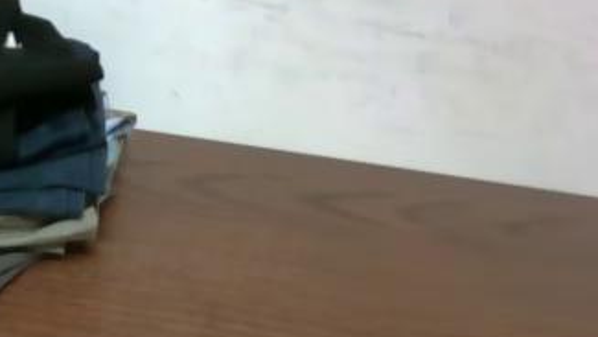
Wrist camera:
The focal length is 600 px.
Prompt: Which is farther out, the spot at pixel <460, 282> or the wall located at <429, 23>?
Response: wall located at <429, 23>

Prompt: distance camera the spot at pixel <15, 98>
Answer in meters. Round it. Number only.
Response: 0.35

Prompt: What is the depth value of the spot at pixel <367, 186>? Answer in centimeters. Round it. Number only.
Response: 61

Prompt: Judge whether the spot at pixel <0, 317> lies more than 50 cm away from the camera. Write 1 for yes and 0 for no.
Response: 0

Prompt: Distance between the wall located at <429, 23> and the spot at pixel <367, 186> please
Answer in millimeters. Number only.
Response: 162

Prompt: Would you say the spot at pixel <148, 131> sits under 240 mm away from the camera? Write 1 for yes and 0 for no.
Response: 0

